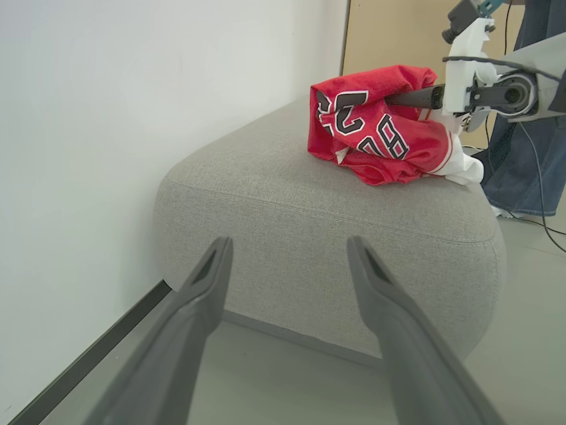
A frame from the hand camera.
Between the spot at pixel 564,380 and the grey seat at 331,235, the one that lies farther from the camera is the spot at pixel 564,380.
From where the picture was taken, the clothing at 379,133 is about 35.1 cm away.
Between the spot at pixel 368,179 and the spot at pixel 525,351, the one lying at greater depth is the spot at pixel 525,351.
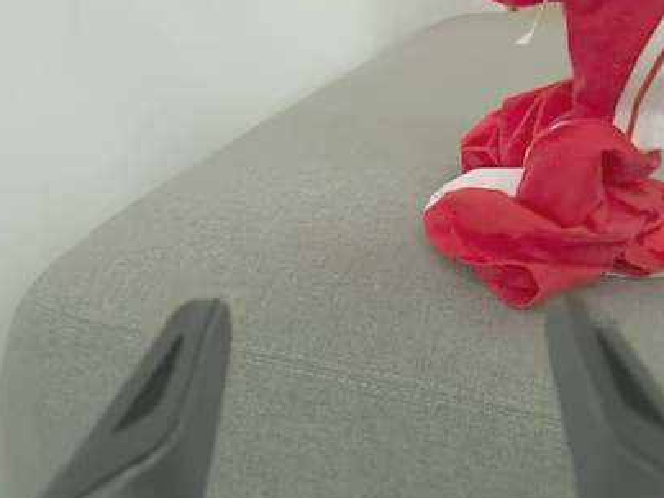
Between the spot at pixel 423,48 and the spot at pixel 233,261, the one that lies farther from the camera is the spot at pixel 423,48.
From where the picture was taken, the spot at pixel 272,336 is about 47.8 cm away.
Between the spot at pixel 102,86 and the spot at pixel 184,277, the one lying at greater depth is the spot at pixel 102,86.
